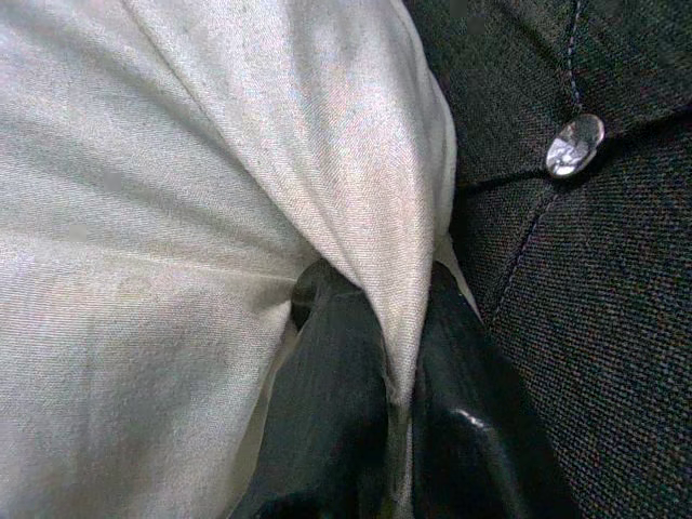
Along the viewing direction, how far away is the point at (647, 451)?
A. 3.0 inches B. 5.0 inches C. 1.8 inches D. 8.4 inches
A
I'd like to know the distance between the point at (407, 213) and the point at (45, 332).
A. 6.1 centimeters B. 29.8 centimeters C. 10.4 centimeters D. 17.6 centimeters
A
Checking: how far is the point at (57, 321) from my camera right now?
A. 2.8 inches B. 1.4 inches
A
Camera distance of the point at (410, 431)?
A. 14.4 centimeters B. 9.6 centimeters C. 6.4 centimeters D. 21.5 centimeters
C
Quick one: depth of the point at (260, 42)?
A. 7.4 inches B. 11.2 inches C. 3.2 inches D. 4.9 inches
C
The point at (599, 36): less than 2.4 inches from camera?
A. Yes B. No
B
